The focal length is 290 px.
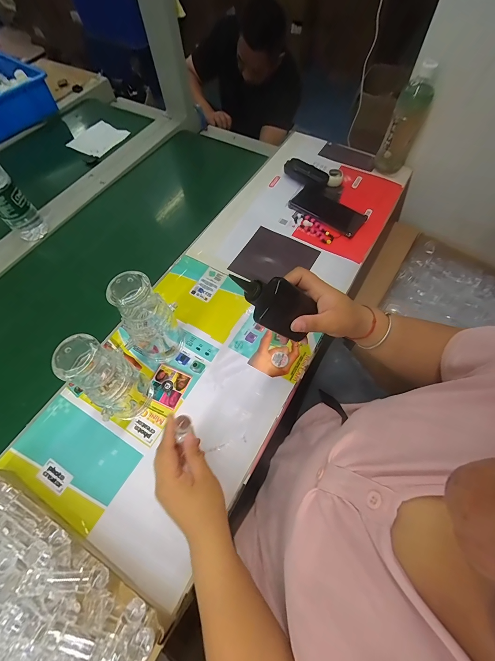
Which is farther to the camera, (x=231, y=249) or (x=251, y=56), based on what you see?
(x=251, y=56)

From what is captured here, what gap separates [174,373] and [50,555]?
0.268 m

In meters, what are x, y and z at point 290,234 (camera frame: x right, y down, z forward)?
(0.094, -0.210, 0.627)

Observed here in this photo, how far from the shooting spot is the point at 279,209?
662mm

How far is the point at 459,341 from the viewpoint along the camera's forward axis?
34.9cm

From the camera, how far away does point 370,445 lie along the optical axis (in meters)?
0.298

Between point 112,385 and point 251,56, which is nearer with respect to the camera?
point 112,385

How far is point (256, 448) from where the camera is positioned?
1.436 ft

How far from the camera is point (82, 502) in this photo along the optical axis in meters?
0.402

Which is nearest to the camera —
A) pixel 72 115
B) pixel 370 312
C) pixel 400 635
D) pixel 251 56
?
pixel 400 635

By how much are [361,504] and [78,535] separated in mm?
373

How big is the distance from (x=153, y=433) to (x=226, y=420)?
115 millimetres

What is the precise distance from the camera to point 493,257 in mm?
851

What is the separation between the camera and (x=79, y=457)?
1.409 feet

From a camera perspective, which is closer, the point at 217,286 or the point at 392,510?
the point at 392,510

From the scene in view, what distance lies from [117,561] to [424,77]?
0.977m

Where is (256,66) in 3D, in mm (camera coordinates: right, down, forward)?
(37, -1070, 1161)

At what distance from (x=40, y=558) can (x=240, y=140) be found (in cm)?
103.8

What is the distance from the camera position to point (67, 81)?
0.944m

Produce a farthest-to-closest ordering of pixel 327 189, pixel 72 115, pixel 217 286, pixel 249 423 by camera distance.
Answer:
pixel 72 115, pixel 327 189, pixel 217 286, pixel 249 423

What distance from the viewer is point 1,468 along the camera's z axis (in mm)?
421

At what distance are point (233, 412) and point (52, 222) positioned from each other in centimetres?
61.5

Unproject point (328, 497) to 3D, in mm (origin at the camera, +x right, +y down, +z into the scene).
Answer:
(83, 172, 294)
